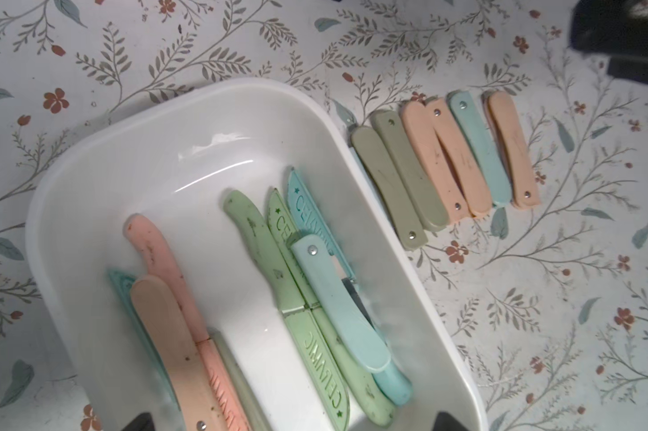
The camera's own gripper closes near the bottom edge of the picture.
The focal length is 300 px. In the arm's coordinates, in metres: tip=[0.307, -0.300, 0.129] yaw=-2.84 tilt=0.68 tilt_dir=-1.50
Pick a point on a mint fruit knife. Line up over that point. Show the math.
Mint fruit knife: pixel (263, 250)
Spot straight below the gripper: (261, 370)
Offset right in the picture ~ -0.001 m
Offset up in the picture ~ 0.076 m
Picture right, in the arm's axes = (cos(yaw), sin(yaw)) = (cos(-2.84), sin(-2.84)) = (-0.955, -0.297)
Picture up, in the arm's axes = (-sin(yaw), cos(yaw)) = (0.297, -0.955)
Move = offset right * picture right + offset up * picture up = -0.001 * (-0.955, -0.297) + 0.076 * (0.297, -0.955) = (0.024, -0.072) m
Target = tip + move = (0.307, -0.300) + (0.024, -0.072) = (0.331, -0.372) m
Distance to move = sqrt(0.024**2 + (-0.072)**2) = 0.076 m
Lined up before moving (within 0.02 m)? 0.076 >= 0.02, so no
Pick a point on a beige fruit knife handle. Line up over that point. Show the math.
Beige fruit knife handle: pixel (156, 307)
Spot straight below the gripper: (261, 370)
Offset right in the picture ~ -0.066 m
Offset up in the picture ~ 0.038 m
Picture right, in the arm's axes = (cos(yaw), sin(yaw)) = (cos(-2.84), sin(-2.84)) = (-0.955, -0.297)
Picture up, in the arm's axes = (-sin(yaw), cos(yaw)) = (0.297, -0.955)
Move = offset right * picture right + offset up * picture up = -0.066 * (-0.955, -0.297) + 0.038 * (0.297, -0.955) = (0.074, -0.017) m
Target = tip + move = (0.307, -0.300) + (0.074, -0.017) = (0.381, -0.317) m
Distance to move = sqrt(0.074**2 + (-0.017)**2) = 0.076 m
Lined up before moving (within 0.02 m)? 0.076 >= 0.02, so no
